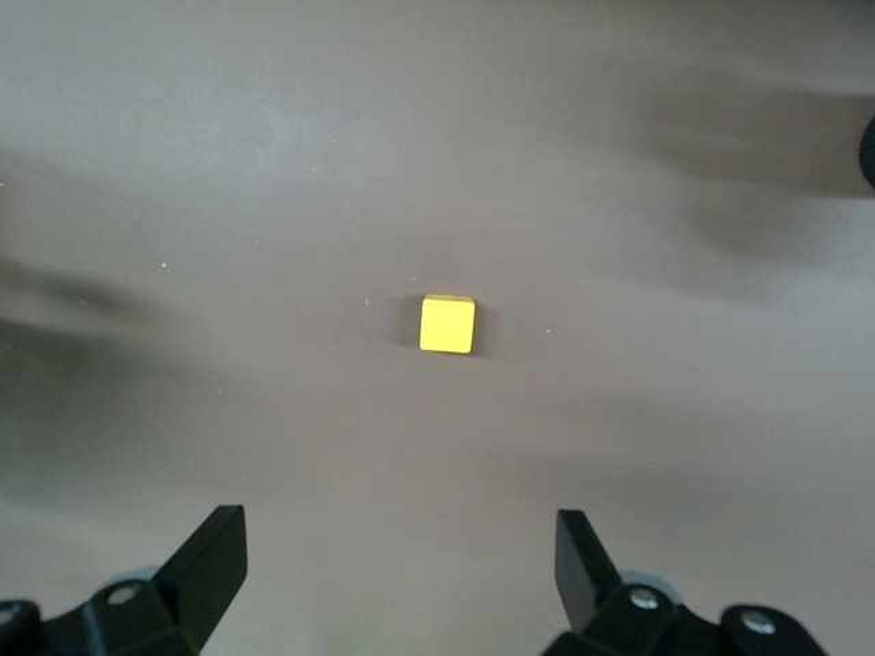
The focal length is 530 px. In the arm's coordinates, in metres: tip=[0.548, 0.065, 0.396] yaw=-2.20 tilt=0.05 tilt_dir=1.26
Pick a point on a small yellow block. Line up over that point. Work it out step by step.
Small yellow block: pixel (447, 324)
Where the gripper would land: (445, 343)
Error right in the picture: about 0.003 m
Error up in the picture: about 0.018 m
Picture right, in the arm's axes = (cos(yaw), sin(yaw)) = (cos(-2.20), sin(-2.20)) = (-0.589, -0.808)
Picture up, in the arm's axes = (-sin(yaw), cos(yaw)) = (0.808, -0.589)
Move = error right * picture right + error up * picture up = 0.003 * (-0.589, -0.808) + 0.018 * (0.808, -0.589) = (0.013, -0.013) m
New position = tip + move = (0.548, 0.065) + (0.013, -0.013) = (0.561, 0.052) m
Distance to move = sqrt(0.013^2 + (-0.013)^2) = 0.018 m
Lined up before the move (within 0.02 m)? 0.018 < 0.02, so yes
